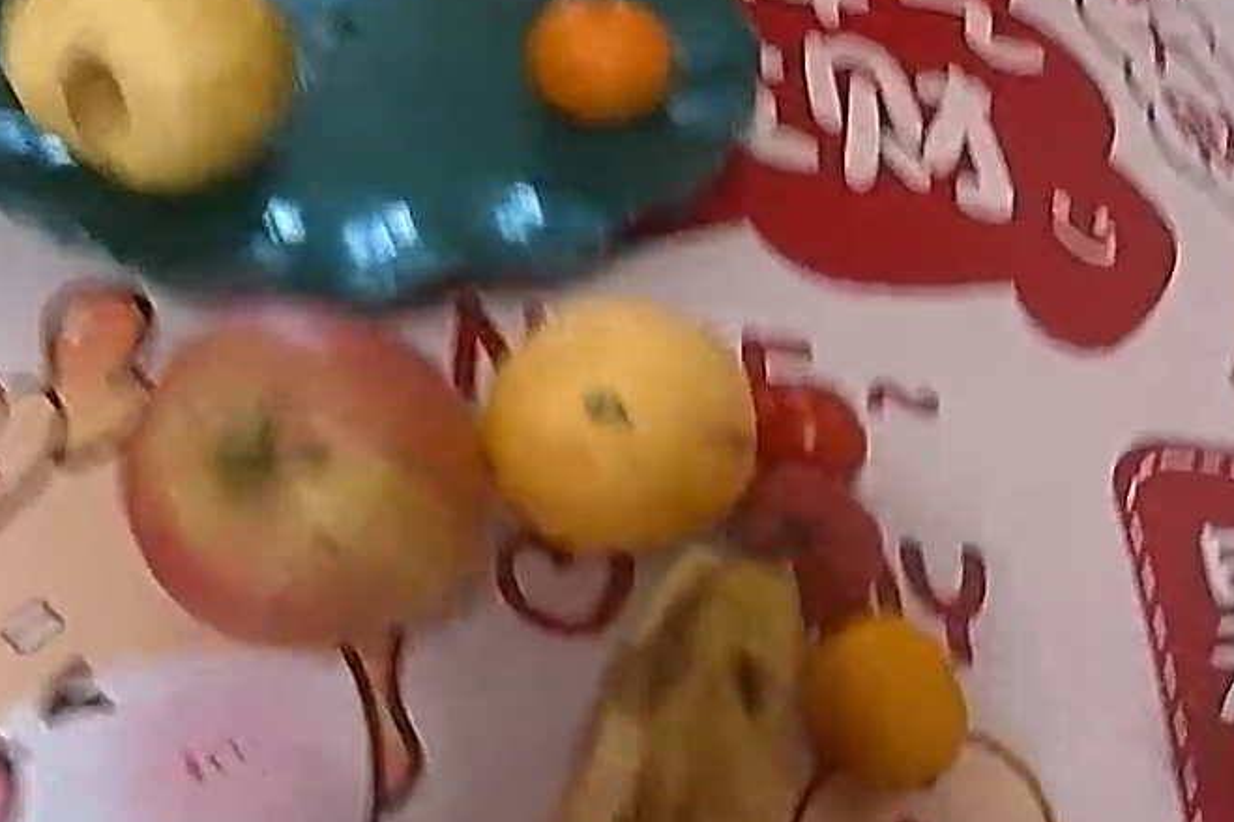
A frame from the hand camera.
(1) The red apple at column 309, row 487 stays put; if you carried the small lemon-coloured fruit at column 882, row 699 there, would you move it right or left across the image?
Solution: left
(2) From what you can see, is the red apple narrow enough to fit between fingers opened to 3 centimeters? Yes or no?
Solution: no
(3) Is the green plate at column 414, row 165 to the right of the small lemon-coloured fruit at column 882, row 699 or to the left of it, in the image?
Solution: left
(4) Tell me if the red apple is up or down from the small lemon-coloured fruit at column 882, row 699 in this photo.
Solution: up
